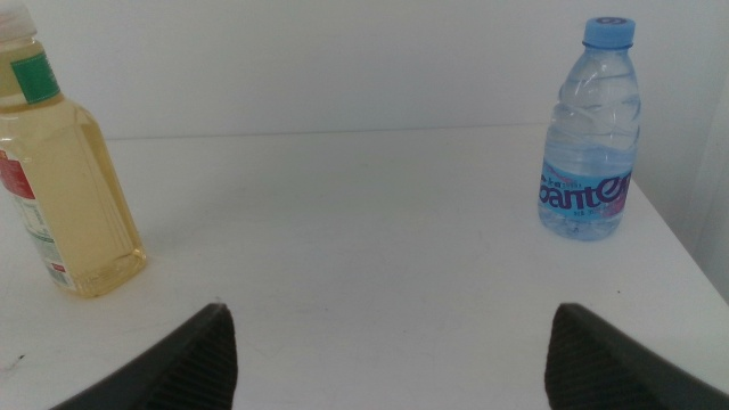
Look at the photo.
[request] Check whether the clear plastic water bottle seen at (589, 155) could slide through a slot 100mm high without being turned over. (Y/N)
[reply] N
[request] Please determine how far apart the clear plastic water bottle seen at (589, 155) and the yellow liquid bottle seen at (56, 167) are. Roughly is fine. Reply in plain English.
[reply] Roughly 362mm in a straight line.
